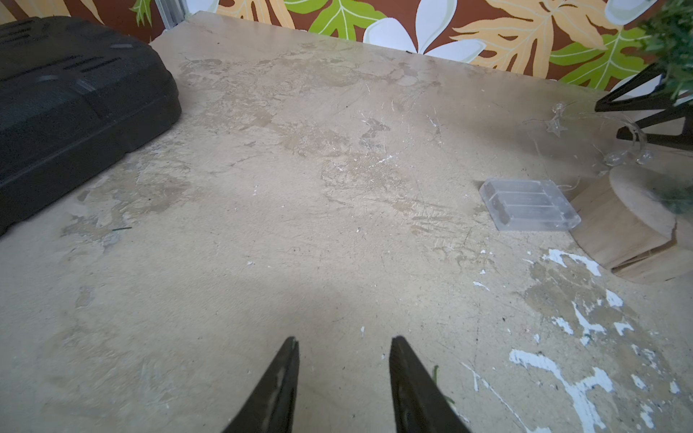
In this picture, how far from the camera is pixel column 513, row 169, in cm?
It's 29.2 centimetres away.

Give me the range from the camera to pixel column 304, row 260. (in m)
I'd say 0.194 metres.

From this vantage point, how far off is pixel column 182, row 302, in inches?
6.5 inches.

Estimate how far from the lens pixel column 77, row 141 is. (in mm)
Depth: 187 millimetres.

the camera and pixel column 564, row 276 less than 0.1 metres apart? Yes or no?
No

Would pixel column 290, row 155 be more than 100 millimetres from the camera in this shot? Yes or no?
Yes

